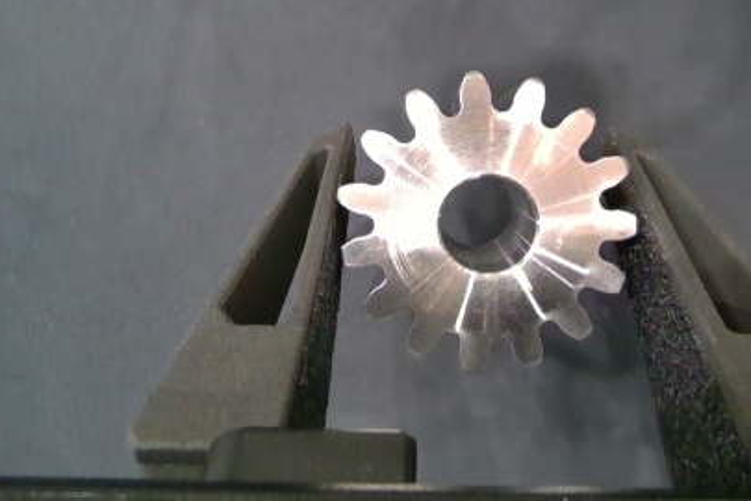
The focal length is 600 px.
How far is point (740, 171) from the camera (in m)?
0.161
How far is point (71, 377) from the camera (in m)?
0.179
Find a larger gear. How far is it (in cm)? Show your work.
Pixel: (483, 290)
Endpoints: (473, 72), (499, 335)
Span in the image = sqrt((499 - 473)**2 + (335 - 72)**2) = 264 px
Physical span ~ 4.2 cm
Depth = focal length * physical span / span in the image = 600 * 4.2 / 264 = 9.5 cm
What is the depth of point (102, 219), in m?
0.173
